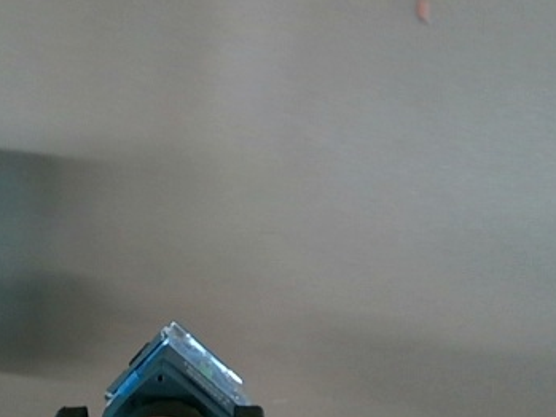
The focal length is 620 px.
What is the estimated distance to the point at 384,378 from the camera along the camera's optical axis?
0.312 meters

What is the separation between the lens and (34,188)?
0.937 feet

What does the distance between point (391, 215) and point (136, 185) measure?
0.403 ft

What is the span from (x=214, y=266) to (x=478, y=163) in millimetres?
135

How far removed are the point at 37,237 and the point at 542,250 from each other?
9.59 inches

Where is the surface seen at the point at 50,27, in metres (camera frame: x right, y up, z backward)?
(-0.107, 0.085, -0.279)

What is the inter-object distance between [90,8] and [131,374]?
0.178 meters

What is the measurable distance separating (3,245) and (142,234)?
6.8 centimetres

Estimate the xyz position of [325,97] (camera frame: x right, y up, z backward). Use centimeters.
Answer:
(2.2, 5.2, -29.5)

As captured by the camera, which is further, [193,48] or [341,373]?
[341,373]

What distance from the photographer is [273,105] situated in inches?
11.54

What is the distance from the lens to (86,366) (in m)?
0.297

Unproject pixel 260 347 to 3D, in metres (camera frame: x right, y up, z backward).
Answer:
(-0.009, -0.068, -0.304)

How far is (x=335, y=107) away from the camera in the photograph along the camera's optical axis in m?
0.296

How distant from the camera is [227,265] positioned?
11.76 inches

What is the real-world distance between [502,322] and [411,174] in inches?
3.37

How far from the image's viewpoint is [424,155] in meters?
0.303

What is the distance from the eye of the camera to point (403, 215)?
30.5 cm

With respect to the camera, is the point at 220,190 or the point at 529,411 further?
the point at 529,411

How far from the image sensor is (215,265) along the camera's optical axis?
0.978 ft

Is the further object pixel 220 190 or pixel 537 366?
pixel 537 366
